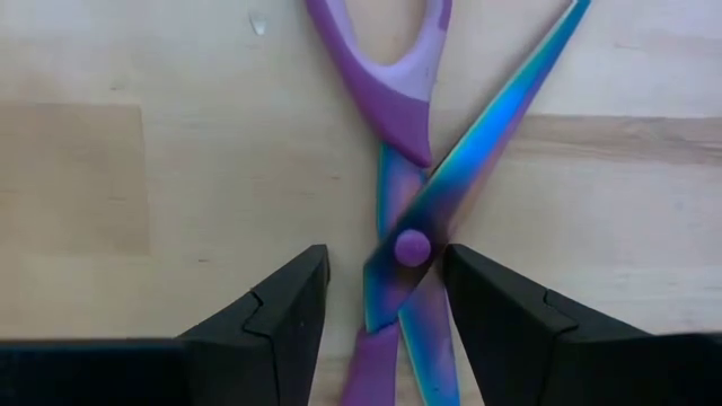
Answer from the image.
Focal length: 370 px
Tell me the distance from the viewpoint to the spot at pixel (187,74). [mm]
It's about 92 mm away.
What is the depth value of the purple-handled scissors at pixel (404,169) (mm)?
Looks like 94 mm.
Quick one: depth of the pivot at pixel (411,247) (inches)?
Roughly 3.7 in.
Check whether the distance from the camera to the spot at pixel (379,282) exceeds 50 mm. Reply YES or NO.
YES
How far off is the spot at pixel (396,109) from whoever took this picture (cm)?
That's 9.0 cm.
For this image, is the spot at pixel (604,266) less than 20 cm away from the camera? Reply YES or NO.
YES
